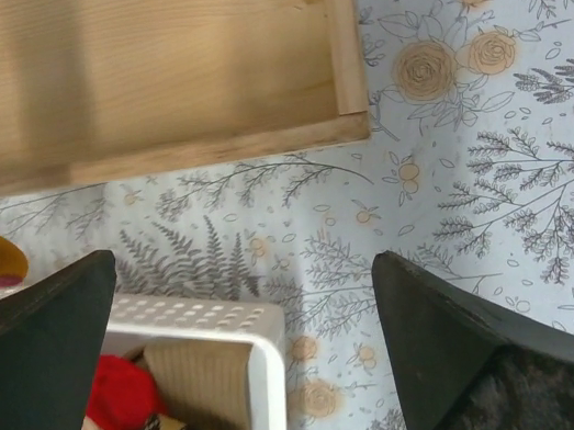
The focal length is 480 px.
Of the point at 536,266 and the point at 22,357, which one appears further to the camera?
the point at 536,266

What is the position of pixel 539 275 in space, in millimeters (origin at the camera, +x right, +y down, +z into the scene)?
(161, 39, 318)

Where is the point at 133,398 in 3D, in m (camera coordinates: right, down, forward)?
(-0.113, 0.134, 0.340)

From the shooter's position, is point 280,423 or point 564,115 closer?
point 280,423

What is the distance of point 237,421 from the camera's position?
0.346 m

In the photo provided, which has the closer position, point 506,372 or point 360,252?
point 506,372

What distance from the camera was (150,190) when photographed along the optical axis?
359 mm

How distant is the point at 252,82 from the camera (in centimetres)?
32.9

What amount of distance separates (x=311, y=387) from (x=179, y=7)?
0.295 meters

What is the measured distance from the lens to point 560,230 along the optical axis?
313 mm

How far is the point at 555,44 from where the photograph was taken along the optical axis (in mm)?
299

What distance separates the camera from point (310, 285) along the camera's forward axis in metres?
0.346

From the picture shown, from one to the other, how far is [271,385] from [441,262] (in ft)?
0.464

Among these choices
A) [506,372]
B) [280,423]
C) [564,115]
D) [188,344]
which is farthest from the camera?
[188,344]

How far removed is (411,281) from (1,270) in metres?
0.222

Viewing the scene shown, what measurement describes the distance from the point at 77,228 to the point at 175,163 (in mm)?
133

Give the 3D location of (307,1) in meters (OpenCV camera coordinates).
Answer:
(0.013, -0.140, 0.309)

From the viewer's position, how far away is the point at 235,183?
346 millimetres

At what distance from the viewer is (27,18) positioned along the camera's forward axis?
35.4cm

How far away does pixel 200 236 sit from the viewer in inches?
14.03

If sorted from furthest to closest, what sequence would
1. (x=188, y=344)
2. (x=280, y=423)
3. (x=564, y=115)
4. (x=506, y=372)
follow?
(x=188, y=344) → (x=564, y=115) → (x=280, y=423) → (x=506, y=372)

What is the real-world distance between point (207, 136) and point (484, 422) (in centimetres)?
28.6

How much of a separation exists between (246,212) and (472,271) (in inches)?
6.24
